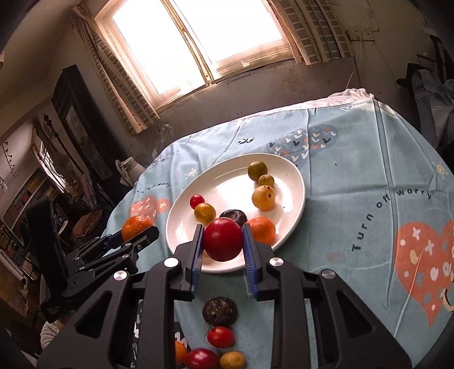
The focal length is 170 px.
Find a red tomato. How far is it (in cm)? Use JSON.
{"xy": [223, 239], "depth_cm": 10.2}
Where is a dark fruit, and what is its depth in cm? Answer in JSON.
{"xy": [219, 310], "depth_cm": 17.1}
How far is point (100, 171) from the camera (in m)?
1.51
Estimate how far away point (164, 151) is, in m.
0.77
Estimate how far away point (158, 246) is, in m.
0.32
